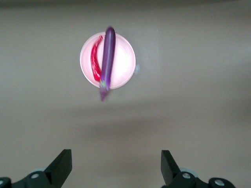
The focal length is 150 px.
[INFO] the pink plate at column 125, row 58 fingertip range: 44.4 cm
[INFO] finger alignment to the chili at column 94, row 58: 10.4 cm to the left / 16.0 cm up
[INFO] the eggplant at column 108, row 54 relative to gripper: 5.4 cm to the left / 16.9 cm up / 36.6 cm forward
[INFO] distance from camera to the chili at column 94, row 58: 54.3 cm
